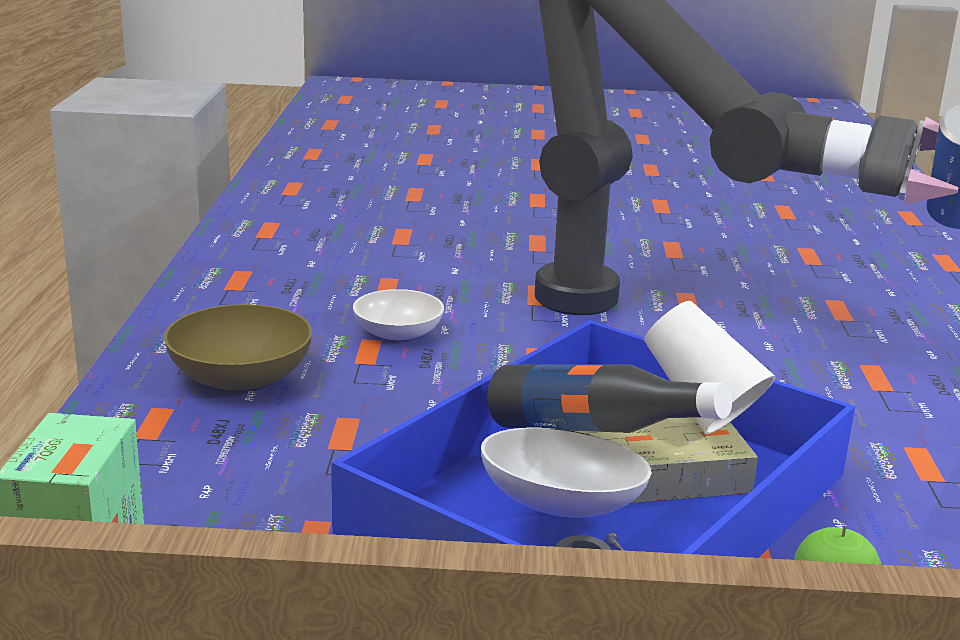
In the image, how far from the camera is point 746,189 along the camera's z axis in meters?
2.045

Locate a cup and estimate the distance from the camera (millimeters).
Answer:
(707, 359), 1151 millimeters

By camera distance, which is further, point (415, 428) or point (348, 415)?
point (348, 415)

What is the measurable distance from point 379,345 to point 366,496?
1.390 ft

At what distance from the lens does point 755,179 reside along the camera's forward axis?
1.331 metres

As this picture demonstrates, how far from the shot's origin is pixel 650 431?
119.3 centimetres

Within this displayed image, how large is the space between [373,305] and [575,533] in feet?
1.647

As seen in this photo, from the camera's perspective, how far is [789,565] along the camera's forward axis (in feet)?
1.681

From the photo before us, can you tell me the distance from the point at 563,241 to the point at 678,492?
470 mm

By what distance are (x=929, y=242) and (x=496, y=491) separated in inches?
38.44

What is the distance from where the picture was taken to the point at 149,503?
1.127 m

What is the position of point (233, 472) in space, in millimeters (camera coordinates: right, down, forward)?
(-232, 144, 1180)

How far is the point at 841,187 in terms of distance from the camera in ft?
6.802

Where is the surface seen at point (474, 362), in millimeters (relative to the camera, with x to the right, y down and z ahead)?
(-6, 48, 1416)

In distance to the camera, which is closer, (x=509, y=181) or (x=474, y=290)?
(x=474, y=290)

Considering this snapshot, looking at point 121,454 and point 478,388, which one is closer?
point 121,454

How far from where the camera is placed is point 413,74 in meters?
2.662

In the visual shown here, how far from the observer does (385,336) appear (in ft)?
4.726
